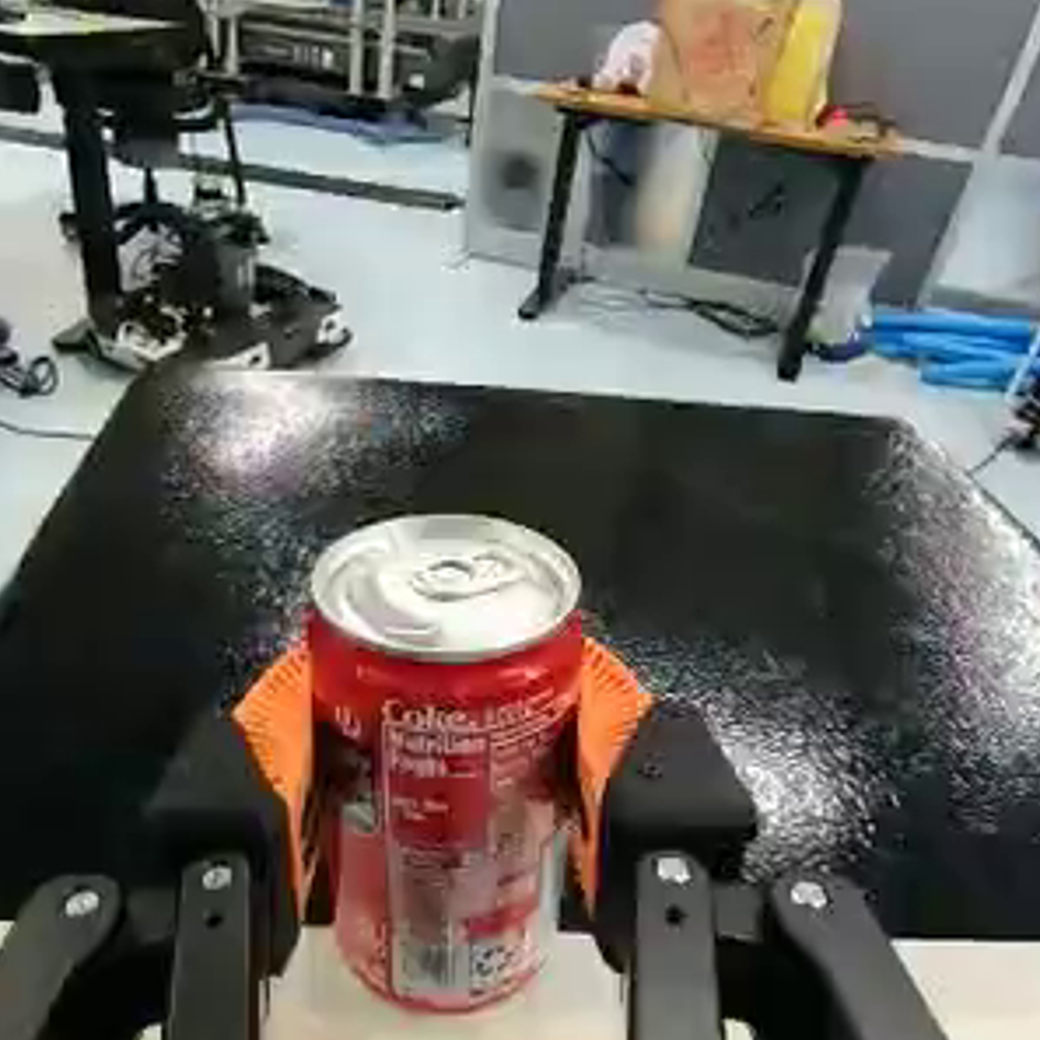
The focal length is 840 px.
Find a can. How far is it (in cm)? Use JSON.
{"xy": [442, 796], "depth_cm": 15.8}
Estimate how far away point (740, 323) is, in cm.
312.1
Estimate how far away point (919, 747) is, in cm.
29.2
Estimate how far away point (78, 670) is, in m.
0.279
